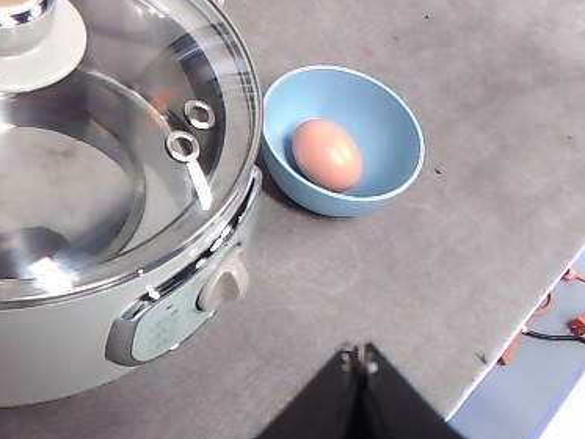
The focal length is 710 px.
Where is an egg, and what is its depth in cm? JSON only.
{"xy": [328, 154], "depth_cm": 49.9}
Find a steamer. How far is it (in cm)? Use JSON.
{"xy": [35, 317], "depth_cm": 29.8}
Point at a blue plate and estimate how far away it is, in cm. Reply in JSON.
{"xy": [378, 105], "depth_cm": 53.2}
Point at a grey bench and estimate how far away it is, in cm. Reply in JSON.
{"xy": [504, 19], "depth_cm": 71.1}
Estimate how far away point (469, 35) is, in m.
0.683
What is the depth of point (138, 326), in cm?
33.1
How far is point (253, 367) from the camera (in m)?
0.444
